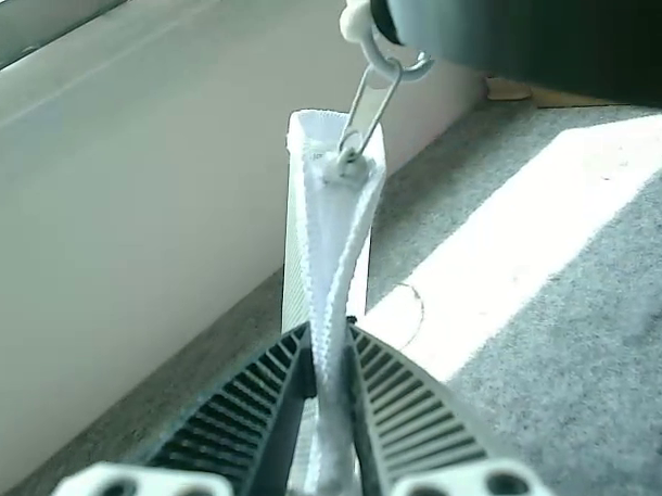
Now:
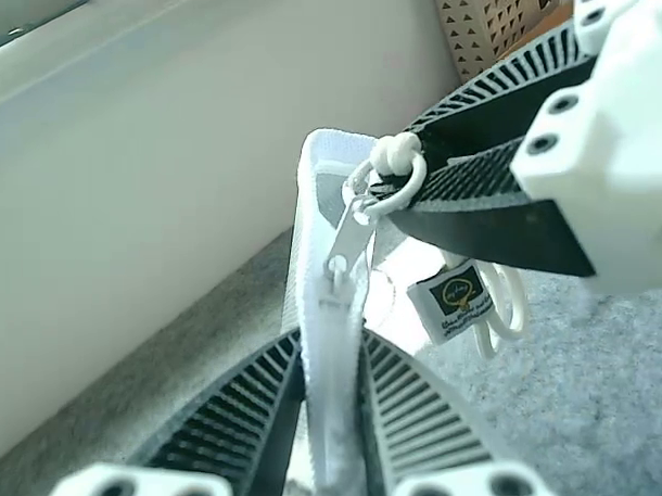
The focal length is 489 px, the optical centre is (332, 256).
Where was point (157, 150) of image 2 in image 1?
[172, 165]
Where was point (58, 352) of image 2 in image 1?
[74, 375]
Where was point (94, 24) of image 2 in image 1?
[103, 37]
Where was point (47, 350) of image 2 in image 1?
[62, 373]
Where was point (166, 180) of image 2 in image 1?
[182, 196]
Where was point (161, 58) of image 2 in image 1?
[173, 70]
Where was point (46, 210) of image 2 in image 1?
[59, 229]
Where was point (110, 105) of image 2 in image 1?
[122, 120]
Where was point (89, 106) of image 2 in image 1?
[101, 122]
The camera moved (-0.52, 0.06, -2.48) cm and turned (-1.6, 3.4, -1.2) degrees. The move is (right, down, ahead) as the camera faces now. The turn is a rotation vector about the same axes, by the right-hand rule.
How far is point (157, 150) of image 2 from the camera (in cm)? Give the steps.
Match in image 1: (172, 165)
Lens distortion: small
Corrected for the turn = (172, 165) rotated by (1.6, -3.4, 1.2) degrees = (140, 145)
Parallax in x = 140 - 157 = -17 px
Pixels from centre = 140 - 332 = -192 px
Depth = (focal length * move right - pixels from centre * move ahead) / parallax = (489 * (-0.52) - (-192) * (-2.48)) / (-17) = (-254.28 - 476.16) / (-17) = -730.44 / (-17) = 43.0 cm
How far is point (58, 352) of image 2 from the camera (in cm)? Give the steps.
Match in image 1: (74, 375)
Lens distortion: small
Corrected for the turn = (74, 375) rotated by (1.6, -3.4, 1.2) degrees = (35, 359)
Parallax in x = 35 - 58 = -23 px
Pixels from centre = 35 - 332 = -297 px
Depth = (focal length * move right - pixels from centre * move ahead) / parallax = (489 * (-0.52) - (-297) * (-2.48)) / (-23) = (-254.28 - 736.56) / (-23) = -990.84 / (-23) = 43.1 cm
